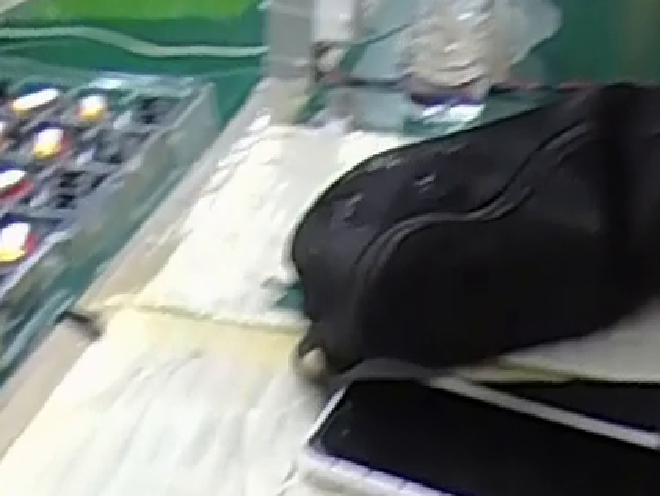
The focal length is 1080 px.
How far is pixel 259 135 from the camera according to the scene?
0.750 metres

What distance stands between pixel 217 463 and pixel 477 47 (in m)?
0.446

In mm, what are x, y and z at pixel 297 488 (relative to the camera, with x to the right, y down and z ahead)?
(-13, 94, 419)

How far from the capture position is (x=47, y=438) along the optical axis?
429 mm

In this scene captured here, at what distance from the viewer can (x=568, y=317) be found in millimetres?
522

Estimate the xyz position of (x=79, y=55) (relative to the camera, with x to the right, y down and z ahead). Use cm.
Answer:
(-23.0, -17.6, 98.1)

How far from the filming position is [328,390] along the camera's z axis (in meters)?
0.476

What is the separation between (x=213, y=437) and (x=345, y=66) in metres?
0.511

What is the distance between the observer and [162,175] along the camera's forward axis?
68.4 centimetres

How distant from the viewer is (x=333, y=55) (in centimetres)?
89.6

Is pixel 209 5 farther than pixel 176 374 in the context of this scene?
Yes

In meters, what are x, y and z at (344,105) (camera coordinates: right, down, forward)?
(0.010, -0.103, 0.795)

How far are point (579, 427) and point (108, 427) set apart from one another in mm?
196

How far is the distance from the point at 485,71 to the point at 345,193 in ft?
0.892

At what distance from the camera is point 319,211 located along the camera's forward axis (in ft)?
1.840

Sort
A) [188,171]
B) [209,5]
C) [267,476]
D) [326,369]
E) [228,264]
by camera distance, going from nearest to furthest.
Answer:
[267,476], [326,369], [228,264], [188,171], [209,5]

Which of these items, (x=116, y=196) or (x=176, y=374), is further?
(x=116, y=196)

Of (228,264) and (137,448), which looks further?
(228,264)

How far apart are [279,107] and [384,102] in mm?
79

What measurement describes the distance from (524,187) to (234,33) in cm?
48.8

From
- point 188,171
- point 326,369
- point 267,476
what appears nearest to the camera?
point 267,476

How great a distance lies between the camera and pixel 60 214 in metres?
0.589

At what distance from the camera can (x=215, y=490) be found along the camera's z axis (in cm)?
41.7
